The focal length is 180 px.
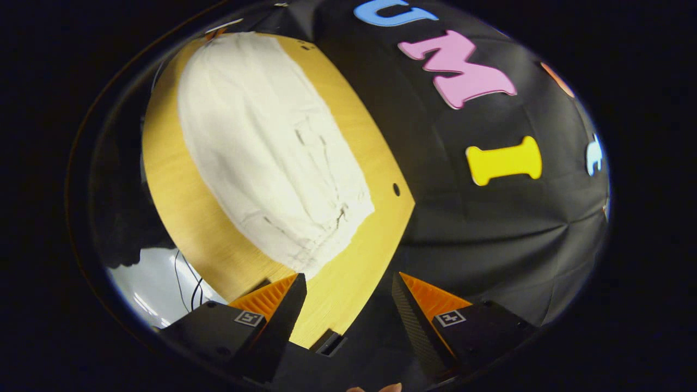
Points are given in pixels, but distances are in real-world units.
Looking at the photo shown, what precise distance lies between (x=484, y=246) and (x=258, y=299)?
92.2 centimetres

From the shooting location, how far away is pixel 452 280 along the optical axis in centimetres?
63.6

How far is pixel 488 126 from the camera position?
42.6cm

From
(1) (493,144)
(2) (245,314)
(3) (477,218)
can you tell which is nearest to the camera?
(2) (245,314)

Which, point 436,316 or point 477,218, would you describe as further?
point 477,218

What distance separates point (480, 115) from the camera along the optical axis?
416 mm

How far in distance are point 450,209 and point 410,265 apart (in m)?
0.385

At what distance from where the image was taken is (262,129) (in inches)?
9.20

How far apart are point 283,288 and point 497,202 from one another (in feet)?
2.867

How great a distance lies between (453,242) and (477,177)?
0.387 metres

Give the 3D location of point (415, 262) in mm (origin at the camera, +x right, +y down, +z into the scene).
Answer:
(337, 362, 798)

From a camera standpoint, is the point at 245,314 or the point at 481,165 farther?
the point at 481,165

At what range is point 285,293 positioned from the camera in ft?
0.307

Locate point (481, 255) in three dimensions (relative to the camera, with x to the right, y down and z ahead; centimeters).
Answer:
(63.3, 30.0, 61.9)

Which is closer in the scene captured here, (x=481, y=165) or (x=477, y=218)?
(x=481, y=165)

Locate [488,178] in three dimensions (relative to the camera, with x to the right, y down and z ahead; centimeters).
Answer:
(56.3, -10.2, 53.9)

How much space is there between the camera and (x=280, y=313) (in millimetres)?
72

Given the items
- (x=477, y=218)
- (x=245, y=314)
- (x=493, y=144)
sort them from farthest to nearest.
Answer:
(x=477, y=218)
(x=493, y=144)
(x=245, y=314)

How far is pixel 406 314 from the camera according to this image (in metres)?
0.082

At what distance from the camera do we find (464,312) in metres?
0.055

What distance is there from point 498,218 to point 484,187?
0.213 metres

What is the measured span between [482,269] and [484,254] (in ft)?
0.271

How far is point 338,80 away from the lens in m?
0.510
